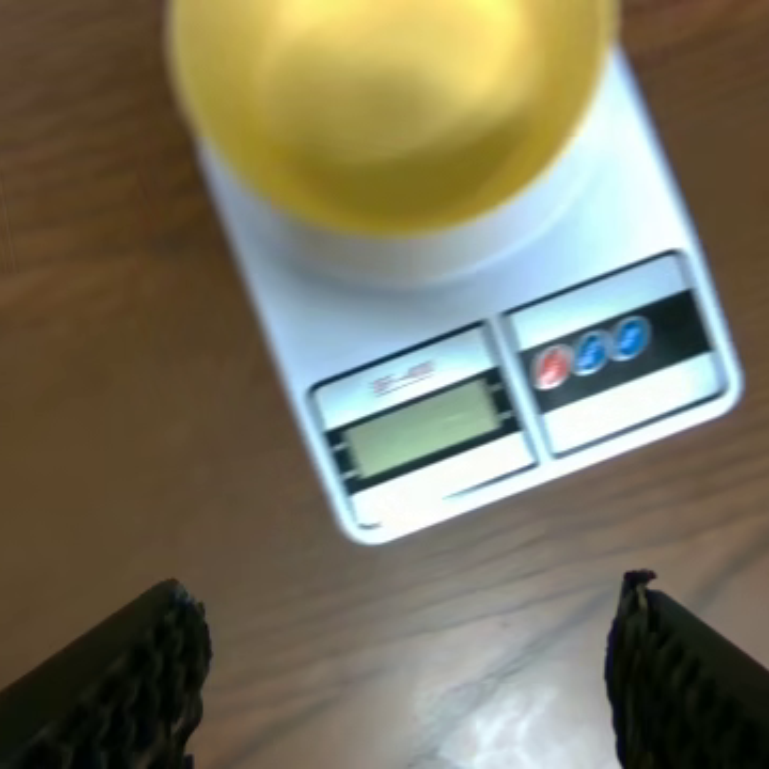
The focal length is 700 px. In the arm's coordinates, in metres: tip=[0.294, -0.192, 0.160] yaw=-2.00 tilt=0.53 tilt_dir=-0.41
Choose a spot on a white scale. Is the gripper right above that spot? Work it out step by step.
White scale: pixel (481, 377)
Where the gripper would land: (415, 512)
Error right in the picture ~ 0.023 m
Error up in the picture ~ 0.048 m
Picture right, in the arm's axes = (cos(yaw), sin(yaw)) = (cos(-2.00), sin(-2.00)) = (-0.416, -0.909)
Picture up, in the arm's axes = (-sin(yaw), cos(yaw)) = (0.909, -0.416)
Move = error right * picture right + error up * picture up = 0.023 * (-0.416, -0.909) + 0.048 * (0.909, -0.416) = (0.034, -0.041) m
Target = tip + move = (0.294, -0.192) + (0.034, -0.041) = (0.328, -0.233) m
Distance to move = sqrt(0.034**2 + (-0.041)**2) = 0.053 m
Lined up (within 0.02 m)? 0.053 >= 0.02, so no
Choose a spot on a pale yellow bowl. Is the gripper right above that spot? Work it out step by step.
Pale yellow bowl: pixel (387, 110)
Where the gripper would land: (415, 512)
Error right in the picture ~ -0.009 m
Error up in the picture ~ 0.133 m
Picture right, in the arm's axes = (cos(yaw), sin(yaw)) = (cos(-2.00), sin(-2.00)) = (-0.416, -0.909)
Picture up, in the arm's axes = (-sin(yaw), cos(yaw)) = (0.909, -0.416)
Move = error right * picture right + error up * picture up = -0.009 * (-0.416, -0.909) + 0.133 * (0.909, -0.416) = (0.125, -0.047) m
Target = tip + move = (0.294, -0.192) + (0.125, -0.047) = (0.419, -0.239) m
Distance to move = sqrt(0.125**2 + (-0.047)**2) = 0.134 m
Lined up (within 0.02 m)? 0.134 >= 0.02, so no
